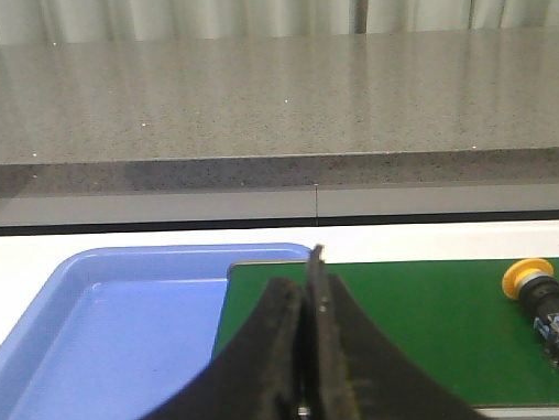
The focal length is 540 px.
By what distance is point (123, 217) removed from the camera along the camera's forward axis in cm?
66.2

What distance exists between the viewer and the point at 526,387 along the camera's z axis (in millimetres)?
336

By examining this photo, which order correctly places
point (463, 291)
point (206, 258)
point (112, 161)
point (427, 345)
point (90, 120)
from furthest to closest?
point (90, 120) → point (112, 161) → point (206, 258) → point (463, 291) → point (427, 345)

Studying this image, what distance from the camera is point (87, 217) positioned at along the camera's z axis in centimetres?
66.4

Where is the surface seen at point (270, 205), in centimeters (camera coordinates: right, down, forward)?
(-1.1, -0.5, 64.6)

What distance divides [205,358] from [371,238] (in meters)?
0.243

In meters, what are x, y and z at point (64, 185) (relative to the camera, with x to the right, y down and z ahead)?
(-0.247, -0.028, 0.634)

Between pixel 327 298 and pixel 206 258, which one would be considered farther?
pixel 206 258

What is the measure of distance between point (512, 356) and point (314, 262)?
0.947 ft

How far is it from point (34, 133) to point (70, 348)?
1.091 feet

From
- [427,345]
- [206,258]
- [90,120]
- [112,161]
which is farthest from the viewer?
[90,120]

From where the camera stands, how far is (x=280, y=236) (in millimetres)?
633

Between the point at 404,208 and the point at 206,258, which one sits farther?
the point at 404,208

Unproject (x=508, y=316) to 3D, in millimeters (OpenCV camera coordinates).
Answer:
(166, 77, 391)

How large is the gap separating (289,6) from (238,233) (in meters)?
0.714

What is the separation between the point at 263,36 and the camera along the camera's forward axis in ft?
3.971

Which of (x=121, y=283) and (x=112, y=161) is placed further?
(x=112, y=161)

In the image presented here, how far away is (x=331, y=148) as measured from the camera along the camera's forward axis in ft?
2.026

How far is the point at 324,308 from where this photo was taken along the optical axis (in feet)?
0.328

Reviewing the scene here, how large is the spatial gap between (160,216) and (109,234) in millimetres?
62

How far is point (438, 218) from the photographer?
0.644m

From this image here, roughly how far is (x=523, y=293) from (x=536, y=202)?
0.893ft

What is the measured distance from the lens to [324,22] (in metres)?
1.190
